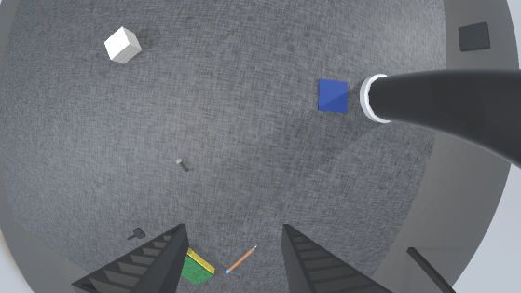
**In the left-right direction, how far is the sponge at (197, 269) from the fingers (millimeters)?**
Left: 100 millimeters.

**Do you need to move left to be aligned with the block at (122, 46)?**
Yes.

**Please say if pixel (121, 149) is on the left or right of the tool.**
Left.

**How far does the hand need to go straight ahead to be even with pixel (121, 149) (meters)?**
About 0.218 meters.

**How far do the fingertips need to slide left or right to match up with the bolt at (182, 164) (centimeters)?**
Left: 10.3 centimeters.

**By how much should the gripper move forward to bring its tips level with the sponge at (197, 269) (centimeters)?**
About 19.6 centimeters.

